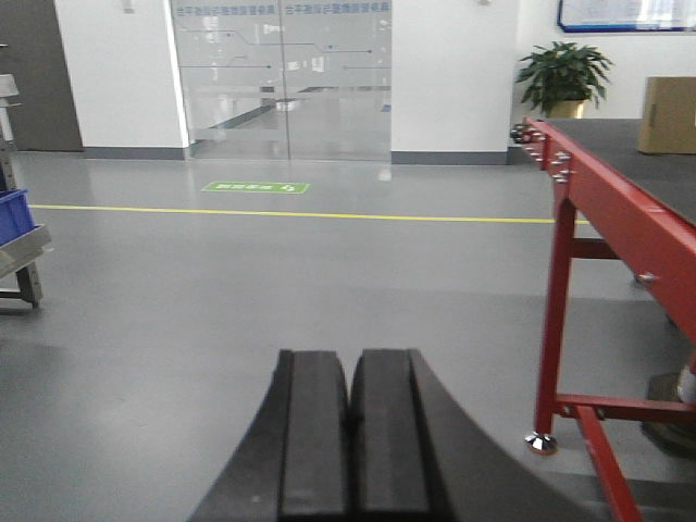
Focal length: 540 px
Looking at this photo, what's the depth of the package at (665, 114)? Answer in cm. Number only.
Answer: 97.8
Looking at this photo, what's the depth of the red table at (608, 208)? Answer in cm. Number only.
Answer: 87.0
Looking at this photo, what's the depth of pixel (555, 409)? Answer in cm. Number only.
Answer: 131.5
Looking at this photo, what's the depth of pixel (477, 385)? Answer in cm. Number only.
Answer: 161.5
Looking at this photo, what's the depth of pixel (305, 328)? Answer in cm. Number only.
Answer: 194.3
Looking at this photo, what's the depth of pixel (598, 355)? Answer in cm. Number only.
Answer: 176.9
